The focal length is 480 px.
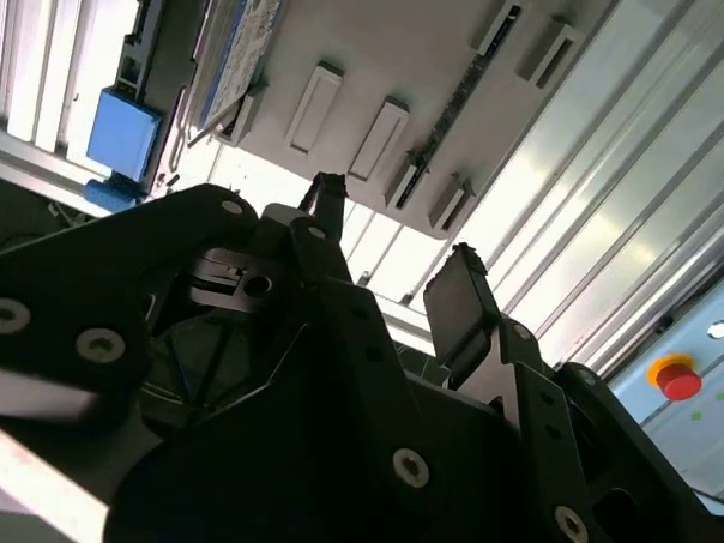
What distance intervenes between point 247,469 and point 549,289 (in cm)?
35.1

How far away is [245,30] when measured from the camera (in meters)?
0.195

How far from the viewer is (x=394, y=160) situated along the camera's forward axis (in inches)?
12.30

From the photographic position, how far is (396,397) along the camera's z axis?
73 millimetres

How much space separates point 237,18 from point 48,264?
5.59 inches

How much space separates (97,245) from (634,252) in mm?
373

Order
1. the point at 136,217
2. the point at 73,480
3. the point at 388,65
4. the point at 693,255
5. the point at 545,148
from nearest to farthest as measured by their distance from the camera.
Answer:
the point at 73,480 < the point at 136,217 < the point at 388,65 < the point at 545,148 < the point at 693,255

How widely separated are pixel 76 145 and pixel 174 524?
13.29 inches

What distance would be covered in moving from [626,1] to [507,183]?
124mm

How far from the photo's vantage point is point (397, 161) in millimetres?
313

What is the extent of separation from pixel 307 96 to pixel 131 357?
249 mm

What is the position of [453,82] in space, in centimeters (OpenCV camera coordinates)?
(5.6, -11.6, 28.7)

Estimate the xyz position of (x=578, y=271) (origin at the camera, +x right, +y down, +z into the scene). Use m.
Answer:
(0.167, 0.000, 0.365)

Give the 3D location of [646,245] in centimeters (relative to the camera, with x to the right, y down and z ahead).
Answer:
(21.2, -2.0, 35.1)

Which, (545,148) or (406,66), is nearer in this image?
(406,66)

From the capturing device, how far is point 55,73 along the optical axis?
296mm

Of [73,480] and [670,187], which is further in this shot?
[670,187]

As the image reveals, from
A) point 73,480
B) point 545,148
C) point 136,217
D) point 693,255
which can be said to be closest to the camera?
point 73,480

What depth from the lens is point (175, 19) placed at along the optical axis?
0.144 metres

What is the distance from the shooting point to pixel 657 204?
1.095 feet

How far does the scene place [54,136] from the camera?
0.316 metres

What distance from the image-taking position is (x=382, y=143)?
0.985 feet

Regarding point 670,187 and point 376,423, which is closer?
point 376,423
